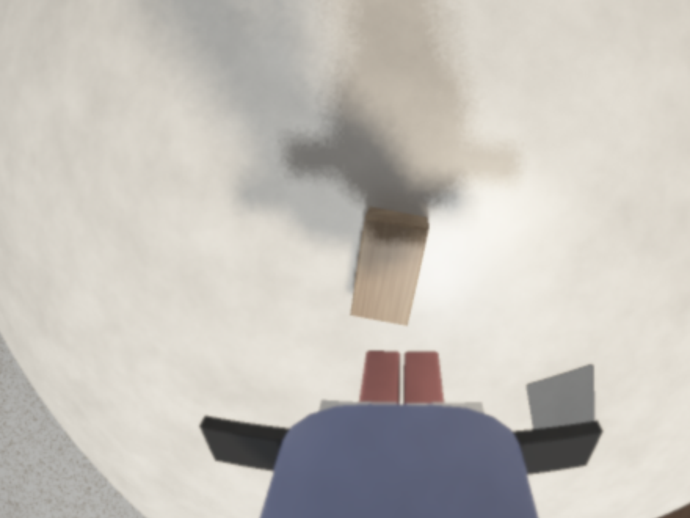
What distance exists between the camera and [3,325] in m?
0.372

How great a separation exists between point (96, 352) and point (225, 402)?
0.148m

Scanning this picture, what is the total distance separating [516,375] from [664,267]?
130mm

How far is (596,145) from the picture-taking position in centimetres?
17.9

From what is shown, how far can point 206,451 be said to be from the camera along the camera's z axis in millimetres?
355

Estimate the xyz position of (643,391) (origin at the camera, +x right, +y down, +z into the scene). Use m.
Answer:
(0.239, 0.118, 0.240)

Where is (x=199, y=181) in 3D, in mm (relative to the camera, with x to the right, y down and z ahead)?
(-94, -47, 234)

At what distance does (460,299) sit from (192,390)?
242 millimetres

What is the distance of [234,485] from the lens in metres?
0.375

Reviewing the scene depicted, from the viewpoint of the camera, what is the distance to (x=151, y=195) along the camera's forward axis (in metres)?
0.245

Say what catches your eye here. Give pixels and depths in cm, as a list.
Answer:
- card (562, 397): 25.2 cm
- block (389, 266): 20.9 cm

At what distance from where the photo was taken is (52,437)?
411 mm

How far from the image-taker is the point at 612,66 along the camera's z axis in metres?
0.159

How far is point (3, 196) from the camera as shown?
0.285 meters
